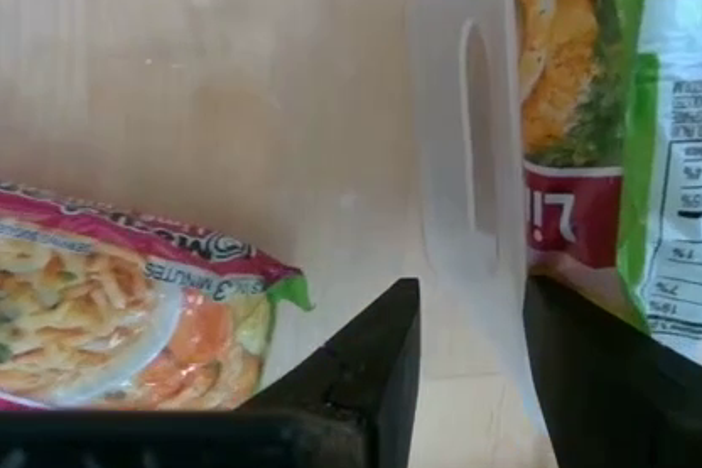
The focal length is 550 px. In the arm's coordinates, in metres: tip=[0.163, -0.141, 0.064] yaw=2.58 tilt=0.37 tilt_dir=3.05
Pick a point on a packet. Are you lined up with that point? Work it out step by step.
Packet: at (64, 303)
Spot straight below the gripper: (371, 219)
Gap right in the picture ≈ -0.082 m
Gap up in the picture ≈ -0.008 m
Picture right, in the arm's axes = (cos(yaw), sin(yaw)) = (cos(2.58), sin(2.58)) = (-0.846, 0.533)
Picture up, in the arm's axes = (-sin(yaw), cos(yaw)) = (-0.533, -0.846)
Move = gap right × picture right + gap up × picture up = -0.082 × (-0.846, 0.533) + (-0.008) × (-0.533, -0.846) = (0.074, -0.037) m
New position = tip + move = (0.163, -0.141) + (0.074, -0.037) = (0.237, -0.178) m
Length of the move = √(0.074² + (-0.037)²) = 0.083 m
Lined up (within 0.02 m)? 0.083 ≥ 0.02, so no
